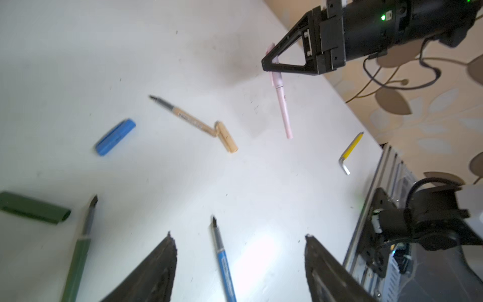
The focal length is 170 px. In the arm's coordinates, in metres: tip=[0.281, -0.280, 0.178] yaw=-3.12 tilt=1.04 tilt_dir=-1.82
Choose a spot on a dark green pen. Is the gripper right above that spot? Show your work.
Dark green pen: pixel (78, 251)
Going straight down, the gripper lands at: (189, 251)
Error right in the picture: about -0.112 m
Error up in the picture: about 0.001 m
Picture right, in the arm's axes = (cos(yaw), sin(yaw)) = (cos(-3.12), sin(-3.12)) = (-1.000, -0.022)
Picture up, in the arm's axes = (-sin(yaw), cos(yaw)) = (0.022, -1.000)
Move = error right * picture right + error up * picture up = -0.112 * (-1.000, -0.022) + 0.001 * (0.022, -1.000) = (0.112, 0.001) m
Goal = tip + move = (0.281, -0.280) + (0.112, 0.001) = (0.393, -0.279) m
Length of the move = sqrt(0.112^2 + 0.001^2) = 0.112 m
Lined up (within 0.02 m)? 0.112 >= 0.02, so no
